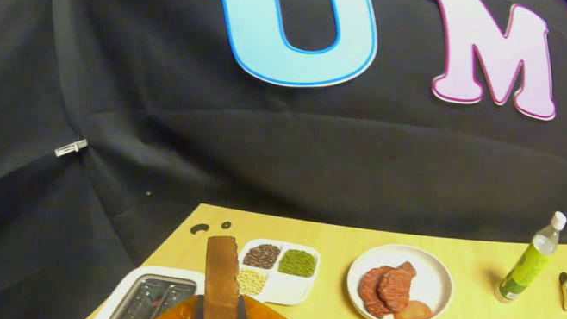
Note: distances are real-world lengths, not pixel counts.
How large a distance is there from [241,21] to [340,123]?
0.32 meters

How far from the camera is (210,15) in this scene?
1.722ft

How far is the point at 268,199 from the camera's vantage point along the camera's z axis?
0.71 m

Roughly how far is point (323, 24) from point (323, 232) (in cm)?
49.8

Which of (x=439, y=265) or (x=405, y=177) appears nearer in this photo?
(x=439, y=265)

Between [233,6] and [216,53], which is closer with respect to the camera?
[233,6]

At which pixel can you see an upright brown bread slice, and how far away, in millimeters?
(221, 297), 112 millimeters

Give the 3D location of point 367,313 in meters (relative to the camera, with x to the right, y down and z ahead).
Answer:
(0.149, 0.272, 0.377)

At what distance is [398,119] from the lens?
0.54m

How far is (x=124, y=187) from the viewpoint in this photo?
76.4 centimetres

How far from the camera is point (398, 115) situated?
0.54m

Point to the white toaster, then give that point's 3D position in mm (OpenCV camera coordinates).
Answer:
(135, 305), at (-162, 191, 248)

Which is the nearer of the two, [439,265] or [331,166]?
[439,265]

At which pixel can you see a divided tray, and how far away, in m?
[299, 289], 0.440 m

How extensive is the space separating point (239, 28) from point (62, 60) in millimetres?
522

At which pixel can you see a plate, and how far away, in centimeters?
(433, 280), 44.2 centimeters

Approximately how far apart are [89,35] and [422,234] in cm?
107.2

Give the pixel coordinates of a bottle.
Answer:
(531,263)

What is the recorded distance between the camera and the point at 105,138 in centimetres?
69.1

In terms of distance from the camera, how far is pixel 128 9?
1.765 ft

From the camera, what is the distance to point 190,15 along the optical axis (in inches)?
20.87

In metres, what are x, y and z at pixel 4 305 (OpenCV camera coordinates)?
(-0.708, 0.428, 0.356)
